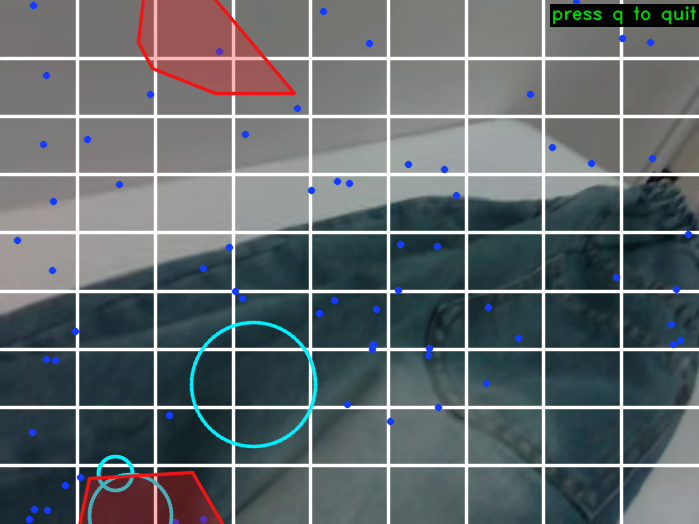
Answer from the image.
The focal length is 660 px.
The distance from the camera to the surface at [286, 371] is 0.277 meters.
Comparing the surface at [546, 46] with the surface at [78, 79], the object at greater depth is the surface at [546, 46].
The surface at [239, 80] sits 0.370 meters from the camera.
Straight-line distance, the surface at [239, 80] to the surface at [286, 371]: 0.177 meters.
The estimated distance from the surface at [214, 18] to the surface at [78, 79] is 0.073 meters.
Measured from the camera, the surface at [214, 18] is 0.330 meters away.
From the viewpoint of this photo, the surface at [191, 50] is 0.335 meters away.
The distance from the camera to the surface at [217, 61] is 0.351 meters.
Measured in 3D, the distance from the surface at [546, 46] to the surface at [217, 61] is 0.345 meters.
